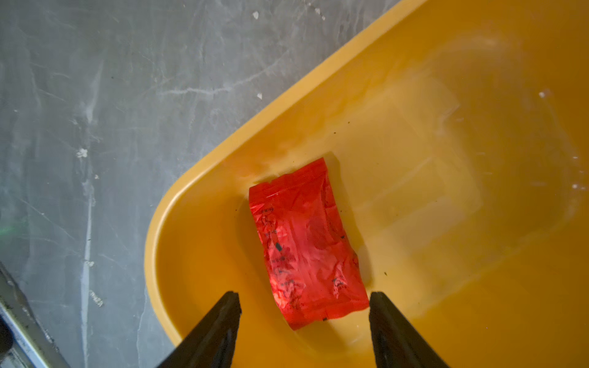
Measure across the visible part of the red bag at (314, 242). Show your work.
True size ≈ 5.3 cm
Edges: (264, 260), (345, 232)
Apparent size = √((345 − 264)² + (260 − 232)²) = 86 px
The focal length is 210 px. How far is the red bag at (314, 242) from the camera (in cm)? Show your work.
Depth = focal length × true size / apparent size = 210 × 5.3 / 86 = 12.9 cm
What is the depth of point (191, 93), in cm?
15.2
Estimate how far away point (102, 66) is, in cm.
15.6
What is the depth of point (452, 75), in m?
0.14
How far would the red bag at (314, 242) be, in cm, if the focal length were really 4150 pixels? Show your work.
Depth = focal length × true size / apparent size = 4150 × 5.3 / 86 = 255.8 cm
